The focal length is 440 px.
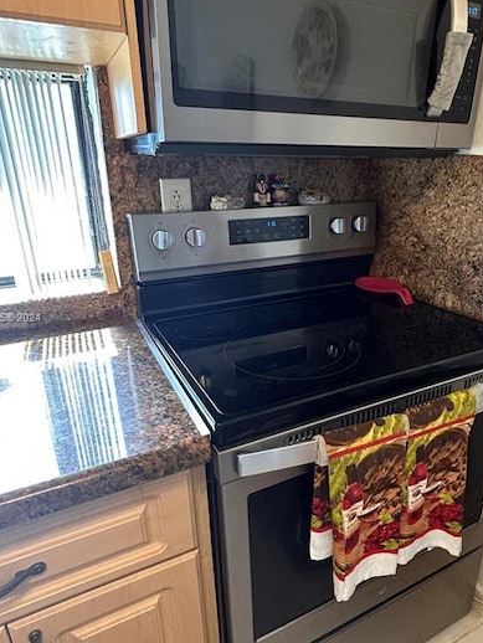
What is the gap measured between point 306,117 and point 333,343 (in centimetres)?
51

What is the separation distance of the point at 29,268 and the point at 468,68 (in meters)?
1.23

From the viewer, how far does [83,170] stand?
1222mm

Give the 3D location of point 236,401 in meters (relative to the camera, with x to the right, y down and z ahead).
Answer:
(-0.01, 0.14, 0.78)

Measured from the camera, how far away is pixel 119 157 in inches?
45.1

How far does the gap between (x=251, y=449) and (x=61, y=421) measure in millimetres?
325

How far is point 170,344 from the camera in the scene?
104cm

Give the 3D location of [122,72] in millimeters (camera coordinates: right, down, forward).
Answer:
(-235, -500, 908)

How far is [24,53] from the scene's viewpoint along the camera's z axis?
1.02 m

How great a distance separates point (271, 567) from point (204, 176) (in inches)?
38.4

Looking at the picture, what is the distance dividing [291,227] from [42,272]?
2.33ft

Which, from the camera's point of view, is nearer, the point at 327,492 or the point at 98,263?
the point at 327,492

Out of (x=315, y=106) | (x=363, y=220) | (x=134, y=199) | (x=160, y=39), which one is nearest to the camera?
(x=160, y=39)

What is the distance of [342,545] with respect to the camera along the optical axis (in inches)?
32.7

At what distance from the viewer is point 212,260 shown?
1.24 m

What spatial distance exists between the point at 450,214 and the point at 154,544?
109cm

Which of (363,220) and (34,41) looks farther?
(363,220)

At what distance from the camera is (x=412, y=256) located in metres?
1.33

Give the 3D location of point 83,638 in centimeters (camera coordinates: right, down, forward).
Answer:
(-26, 53, 77)

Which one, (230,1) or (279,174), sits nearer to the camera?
(230,1)

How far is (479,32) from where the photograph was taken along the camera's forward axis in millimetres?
997

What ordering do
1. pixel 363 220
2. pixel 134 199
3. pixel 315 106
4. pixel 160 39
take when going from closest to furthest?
pixel 160 39
pixel 315 106
pixel 134 199
pixel 363 220

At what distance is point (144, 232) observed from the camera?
3.79ft
